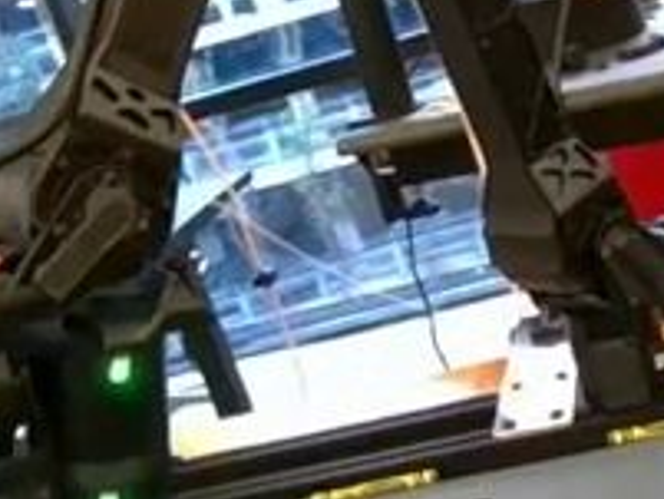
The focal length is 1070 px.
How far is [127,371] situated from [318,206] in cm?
303.6

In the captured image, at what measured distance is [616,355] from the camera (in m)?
0.610

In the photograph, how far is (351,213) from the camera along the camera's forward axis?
3453 mm

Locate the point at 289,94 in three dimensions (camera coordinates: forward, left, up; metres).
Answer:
(3.407, 0.116, 0.471)

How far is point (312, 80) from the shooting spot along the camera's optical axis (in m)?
3.384

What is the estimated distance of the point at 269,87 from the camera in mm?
3417

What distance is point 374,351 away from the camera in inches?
124.09

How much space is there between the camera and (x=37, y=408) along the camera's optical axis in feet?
1.461

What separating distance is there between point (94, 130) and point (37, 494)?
0.480 ft

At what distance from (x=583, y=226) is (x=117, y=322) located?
0.855 feet

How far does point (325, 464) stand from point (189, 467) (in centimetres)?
10.7

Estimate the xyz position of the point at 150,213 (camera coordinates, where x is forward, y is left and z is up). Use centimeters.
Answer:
(43.9, 6.9, 1.3)

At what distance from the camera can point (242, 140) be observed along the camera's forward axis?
3470mm

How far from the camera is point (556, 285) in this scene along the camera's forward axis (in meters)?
0.593

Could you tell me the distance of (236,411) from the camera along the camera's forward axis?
2.476 metres

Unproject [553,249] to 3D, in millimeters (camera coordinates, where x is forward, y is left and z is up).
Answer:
(577, -121, 0)
